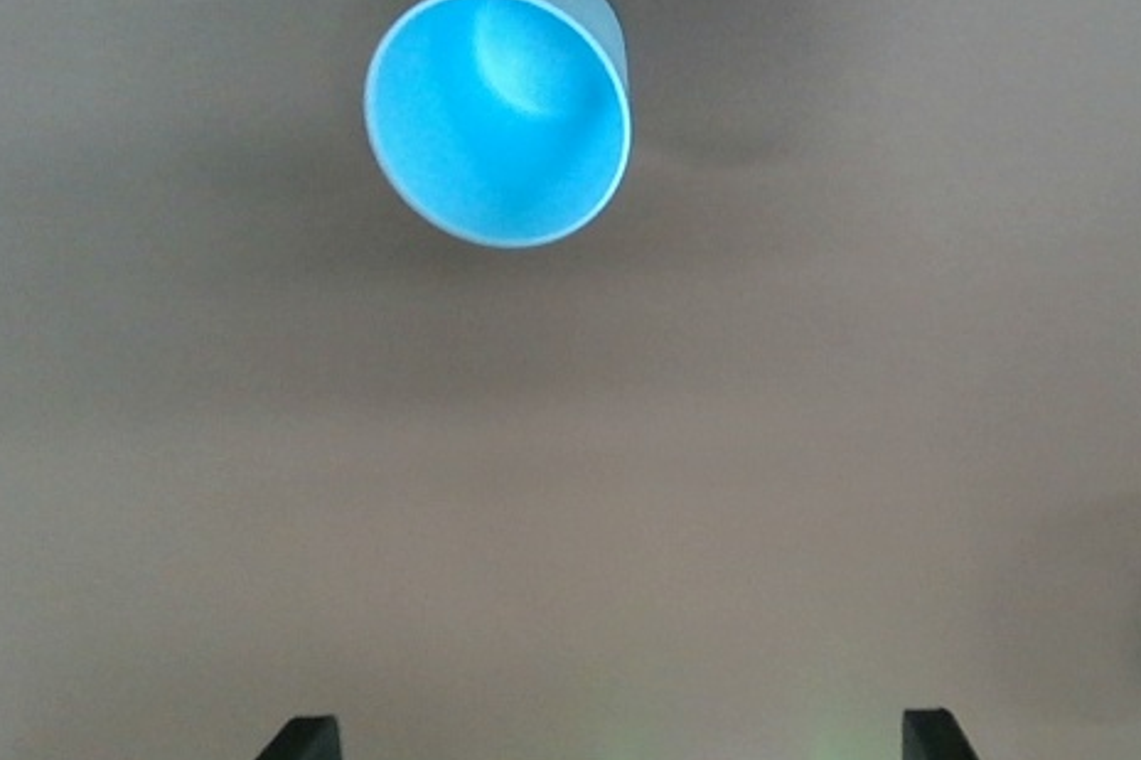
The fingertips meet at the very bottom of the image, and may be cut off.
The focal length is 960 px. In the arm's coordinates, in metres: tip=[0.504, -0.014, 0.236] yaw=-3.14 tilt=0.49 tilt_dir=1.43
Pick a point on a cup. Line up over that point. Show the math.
Cup: pixel (500, 79)
Where the gripper would land: (702, 173)
Offset right in the image ≈ -0.072 m
Offset up in the image ≈ 0.037 m
Image right, in the arm's axes = (cos(yaw), sin(yaw)) = (cos(-3.14), sin(-3.14)) = (-1.000, -0.002)
Image up, in the arm's axes = (-sin(yaw), cos(yaw)) = (0.002, -1.000)
Move = offset right · image right + offset up · image up = -0.072 · (-1.000, -0.002) + 0.037 · (0.002, -1.000) = (0.072, -0.037) m
New position = tip + move = (0.504, -0.014) + (0.072, -0.037) = (0.576, -0.051) m
Distance to move = √(0.072² + (-0.037)²) = 0.081 m
Lined up to begin with (within 0.02 m)? 0.081 ≥ 0.02, so no
